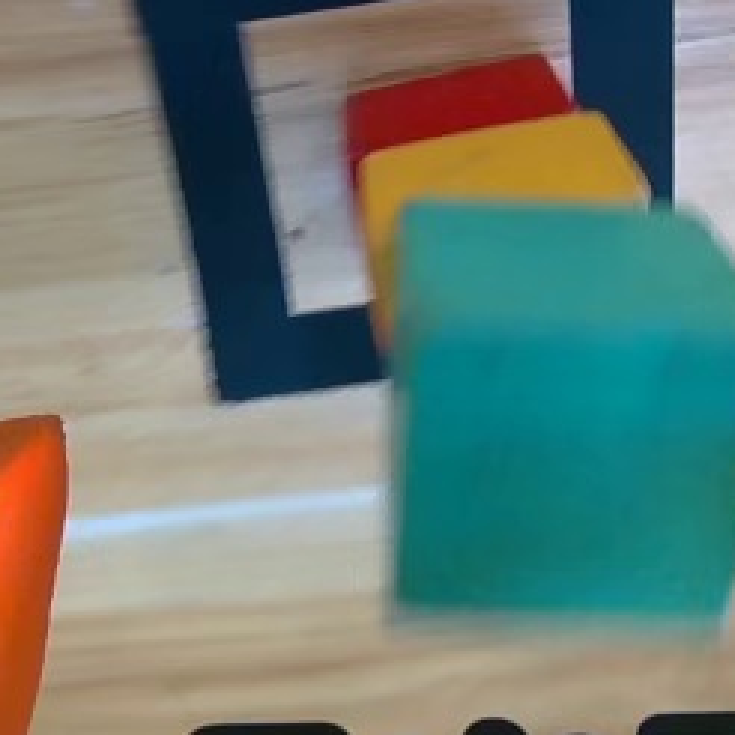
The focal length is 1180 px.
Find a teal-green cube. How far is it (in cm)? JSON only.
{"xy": [590, 354], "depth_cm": 12.5}
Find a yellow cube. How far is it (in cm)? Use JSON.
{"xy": [569, 159], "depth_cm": 17.9}
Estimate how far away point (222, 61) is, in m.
0.230
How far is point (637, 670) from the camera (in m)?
0.304
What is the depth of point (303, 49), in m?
0.229
